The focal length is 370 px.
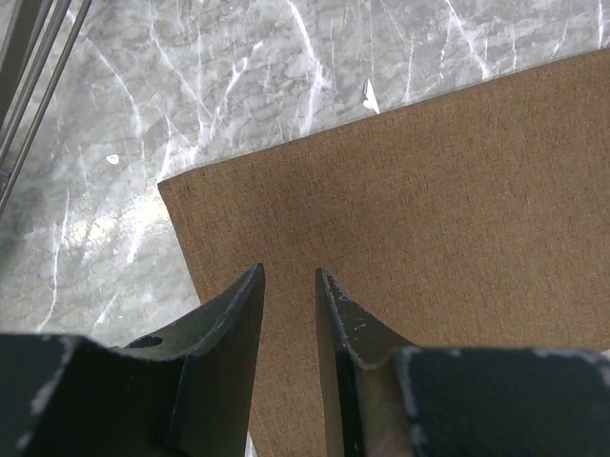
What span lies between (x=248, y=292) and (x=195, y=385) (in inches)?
2.01

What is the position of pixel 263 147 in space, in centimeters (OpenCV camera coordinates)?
(-2.7, -5.7, 25.2)

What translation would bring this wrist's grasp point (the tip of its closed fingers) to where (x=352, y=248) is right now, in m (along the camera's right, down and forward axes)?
(0.040, -0.005, 0.118)

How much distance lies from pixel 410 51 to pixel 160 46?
17.1 cm

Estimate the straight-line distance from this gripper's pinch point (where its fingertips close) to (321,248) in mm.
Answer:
115

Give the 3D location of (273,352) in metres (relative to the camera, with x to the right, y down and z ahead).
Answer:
(-0.022, 0.086, 0.263)

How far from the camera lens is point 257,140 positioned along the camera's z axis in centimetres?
25.1

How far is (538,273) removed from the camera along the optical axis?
0.294 metres

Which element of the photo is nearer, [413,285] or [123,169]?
[123,169]

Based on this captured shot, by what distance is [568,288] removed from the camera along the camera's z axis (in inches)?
11.81

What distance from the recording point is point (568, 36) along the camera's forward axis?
0.288 meters

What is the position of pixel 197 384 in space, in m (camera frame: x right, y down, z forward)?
(-0.018, 0.025, 0.061)

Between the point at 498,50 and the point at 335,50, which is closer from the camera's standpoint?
the point at 335,50

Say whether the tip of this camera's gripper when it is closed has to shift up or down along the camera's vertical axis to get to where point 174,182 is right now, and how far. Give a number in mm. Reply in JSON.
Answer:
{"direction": "up", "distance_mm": 49}

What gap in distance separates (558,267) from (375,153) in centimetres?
17.9

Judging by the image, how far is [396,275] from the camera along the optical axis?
275 millimetres

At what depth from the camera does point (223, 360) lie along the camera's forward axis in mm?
79

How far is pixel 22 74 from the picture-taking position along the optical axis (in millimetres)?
221

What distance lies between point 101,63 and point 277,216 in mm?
146

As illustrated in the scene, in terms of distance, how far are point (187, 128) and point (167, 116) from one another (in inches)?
0.56

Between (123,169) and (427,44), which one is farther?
(427,44)

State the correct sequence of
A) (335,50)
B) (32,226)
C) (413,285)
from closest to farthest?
(32,226)
(335,50)
(413,285)

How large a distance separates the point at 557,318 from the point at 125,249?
0.332 metres

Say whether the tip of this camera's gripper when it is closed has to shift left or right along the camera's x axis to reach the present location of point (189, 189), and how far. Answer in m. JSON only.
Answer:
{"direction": "left", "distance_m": 0.069}

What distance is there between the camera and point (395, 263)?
274mm

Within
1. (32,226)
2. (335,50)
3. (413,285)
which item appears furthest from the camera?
(413,285)

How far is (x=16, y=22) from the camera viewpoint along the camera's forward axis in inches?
8.24
